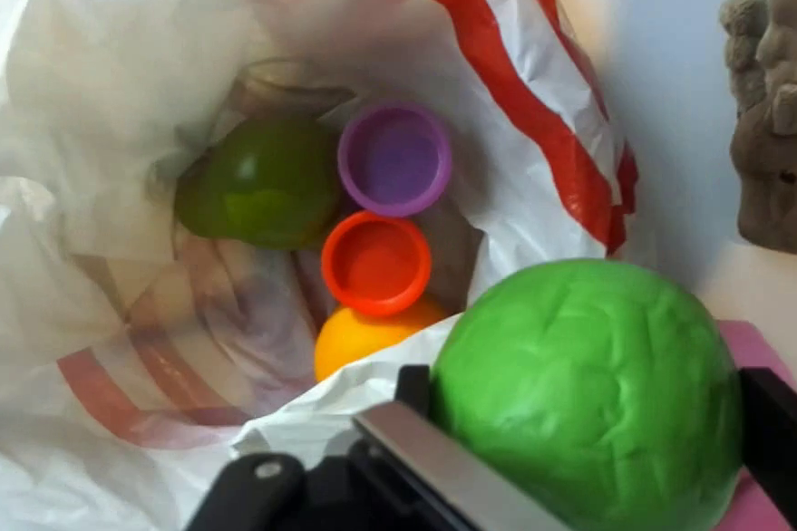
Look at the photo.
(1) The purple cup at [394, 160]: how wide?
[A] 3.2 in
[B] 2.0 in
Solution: B
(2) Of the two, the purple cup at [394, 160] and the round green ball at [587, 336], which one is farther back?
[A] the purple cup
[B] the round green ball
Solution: A
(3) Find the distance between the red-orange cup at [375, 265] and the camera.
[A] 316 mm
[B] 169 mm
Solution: A
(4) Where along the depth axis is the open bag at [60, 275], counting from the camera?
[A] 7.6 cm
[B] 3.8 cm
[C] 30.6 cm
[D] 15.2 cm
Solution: C
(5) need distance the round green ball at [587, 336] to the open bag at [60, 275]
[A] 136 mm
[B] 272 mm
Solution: B
